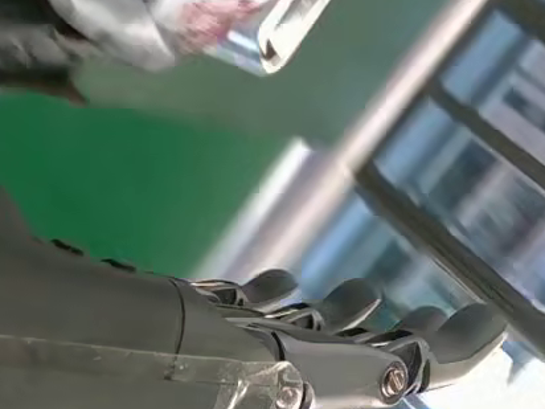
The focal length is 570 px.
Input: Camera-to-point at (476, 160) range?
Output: The depth is 2.67 metres.
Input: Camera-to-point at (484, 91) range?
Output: The depth is 2.67 metres.
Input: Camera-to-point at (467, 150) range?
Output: The depth is 2.70 metres.
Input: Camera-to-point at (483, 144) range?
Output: The depth is 2.66 metres.
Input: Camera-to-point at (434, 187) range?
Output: The depth is 2.78 metres.
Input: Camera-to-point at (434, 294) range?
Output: The depth is 2.74 metres.
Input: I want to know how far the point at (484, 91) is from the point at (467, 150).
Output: 0.30 metres or so.
